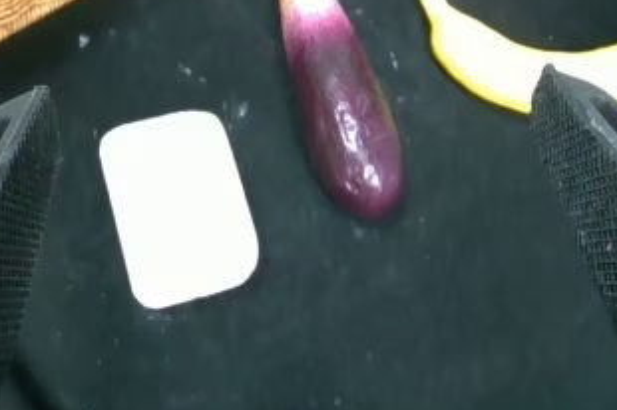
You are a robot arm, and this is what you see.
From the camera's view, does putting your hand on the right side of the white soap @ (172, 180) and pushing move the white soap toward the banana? no
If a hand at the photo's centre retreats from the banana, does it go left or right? left
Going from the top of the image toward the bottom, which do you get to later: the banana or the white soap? the white soap
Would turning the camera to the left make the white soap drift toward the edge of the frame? no
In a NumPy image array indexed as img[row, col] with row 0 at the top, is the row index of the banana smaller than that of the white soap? yes
